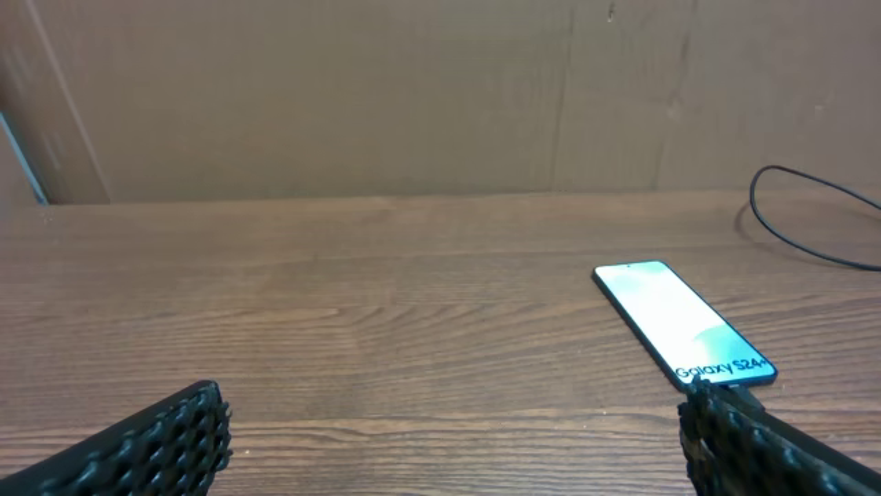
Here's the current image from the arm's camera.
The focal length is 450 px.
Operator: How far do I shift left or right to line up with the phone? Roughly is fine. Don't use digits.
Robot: Right by twenty centimetres
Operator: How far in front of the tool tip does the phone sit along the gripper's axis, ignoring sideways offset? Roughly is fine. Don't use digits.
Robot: Twenty-one centimetres
